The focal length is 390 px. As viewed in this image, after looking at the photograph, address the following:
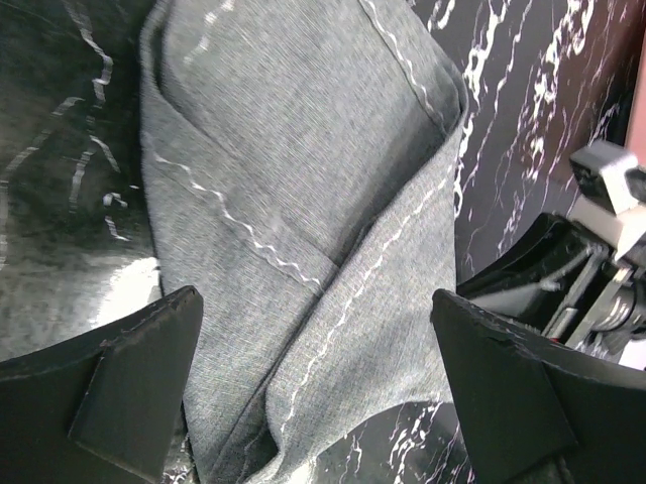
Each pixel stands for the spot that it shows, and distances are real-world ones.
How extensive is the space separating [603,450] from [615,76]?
1.763 ft

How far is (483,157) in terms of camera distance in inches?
13.25

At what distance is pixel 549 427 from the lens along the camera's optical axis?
0.075 m

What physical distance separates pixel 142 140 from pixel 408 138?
0.175 m

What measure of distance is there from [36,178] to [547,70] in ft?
1.340

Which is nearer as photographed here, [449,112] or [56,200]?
[56,200]

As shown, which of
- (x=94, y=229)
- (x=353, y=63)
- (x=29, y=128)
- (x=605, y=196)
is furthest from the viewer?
(x=605, y=196)

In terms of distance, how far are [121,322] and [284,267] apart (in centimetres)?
13.3

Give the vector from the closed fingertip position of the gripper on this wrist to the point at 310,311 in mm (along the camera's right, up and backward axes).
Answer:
(-7, -22, -100)

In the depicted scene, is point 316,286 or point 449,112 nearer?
point 316,286

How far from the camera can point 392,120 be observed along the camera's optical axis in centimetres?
26.1

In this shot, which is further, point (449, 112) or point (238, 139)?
point (449, 112)

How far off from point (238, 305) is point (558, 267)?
219 mm

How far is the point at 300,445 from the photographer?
0.824ft

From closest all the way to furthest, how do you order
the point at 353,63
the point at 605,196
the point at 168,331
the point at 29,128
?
1. the point at 168,331
2. the point at 29,128
3. the point at 353,63
4. the point at 605,196

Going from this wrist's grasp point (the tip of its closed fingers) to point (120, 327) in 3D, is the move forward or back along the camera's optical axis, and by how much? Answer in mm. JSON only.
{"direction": "back", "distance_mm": 51}

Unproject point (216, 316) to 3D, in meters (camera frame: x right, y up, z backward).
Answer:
(-0.060, -0.039, -0.219)

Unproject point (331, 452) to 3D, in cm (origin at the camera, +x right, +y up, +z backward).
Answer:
(0.6, -16.5, -31.1)

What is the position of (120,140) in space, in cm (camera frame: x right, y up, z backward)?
(-9.1, 4.7, -17.3)

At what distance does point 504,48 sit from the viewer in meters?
0.318

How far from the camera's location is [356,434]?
0.324 meters

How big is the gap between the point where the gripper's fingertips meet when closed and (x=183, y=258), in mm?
88

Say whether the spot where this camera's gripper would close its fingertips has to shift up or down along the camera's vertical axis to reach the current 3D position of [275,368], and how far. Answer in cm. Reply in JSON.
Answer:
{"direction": "down", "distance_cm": 5.8}

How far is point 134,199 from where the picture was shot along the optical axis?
18.2 centimetres

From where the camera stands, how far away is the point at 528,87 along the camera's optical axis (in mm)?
351

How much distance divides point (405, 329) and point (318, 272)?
0.273ft

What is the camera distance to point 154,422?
0.106m
